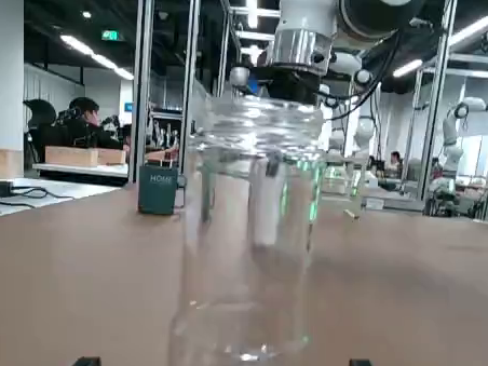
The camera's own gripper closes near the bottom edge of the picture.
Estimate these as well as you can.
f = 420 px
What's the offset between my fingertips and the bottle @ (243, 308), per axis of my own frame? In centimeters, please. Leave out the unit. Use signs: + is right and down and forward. [0.5, -1.7, 1.5]
